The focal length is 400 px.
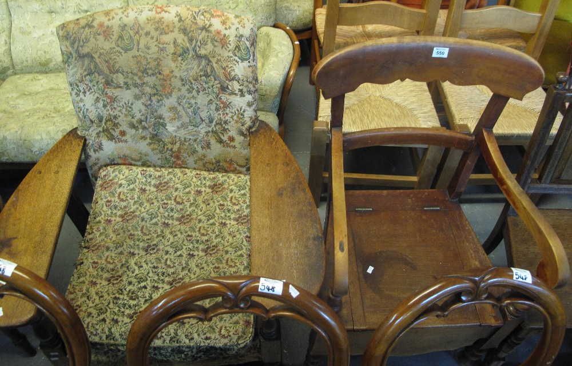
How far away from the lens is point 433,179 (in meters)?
1.57

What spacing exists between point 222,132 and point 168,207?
257 millimetres

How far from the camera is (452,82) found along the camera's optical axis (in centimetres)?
94

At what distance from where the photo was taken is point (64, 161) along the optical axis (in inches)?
40.5

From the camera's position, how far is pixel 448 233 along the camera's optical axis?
1.06 meters

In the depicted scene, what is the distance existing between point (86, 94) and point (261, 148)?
49cm

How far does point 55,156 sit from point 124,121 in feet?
0.65

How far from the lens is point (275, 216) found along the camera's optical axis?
897mm

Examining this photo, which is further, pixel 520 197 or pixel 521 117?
pixel 521 117

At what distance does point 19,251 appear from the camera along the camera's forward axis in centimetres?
83

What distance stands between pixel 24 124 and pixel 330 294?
1365mm

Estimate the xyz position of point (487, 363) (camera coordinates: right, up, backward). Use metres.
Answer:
(0.56, -0.50, -1.09)

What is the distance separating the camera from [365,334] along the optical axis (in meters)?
0.90

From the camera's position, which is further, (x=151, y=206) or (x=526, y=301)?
(x=151, y=206)

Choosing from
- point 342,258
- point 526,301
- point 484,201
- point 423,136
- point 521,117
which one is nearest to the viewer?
point 526,301

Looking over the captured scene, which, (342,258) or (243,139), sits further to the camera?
(243,139)

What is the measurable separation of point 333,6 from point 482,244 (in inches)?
39.6

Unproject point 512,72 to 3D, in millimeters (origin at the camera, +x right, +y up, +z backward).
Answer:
(498, 242, -869)

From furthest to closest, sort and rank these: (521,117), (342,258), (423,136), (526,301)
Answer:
(521,117) > (423,136) > (342,258) > (526,301)

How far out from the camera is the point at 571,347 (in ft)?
4.09

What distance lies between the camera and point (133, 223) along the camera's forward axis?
41.8 inches

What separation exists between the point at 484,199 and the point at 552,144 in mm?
680

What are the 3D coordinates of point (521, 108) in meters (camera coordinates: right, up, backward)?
(0.87, 0.27, -1.46)
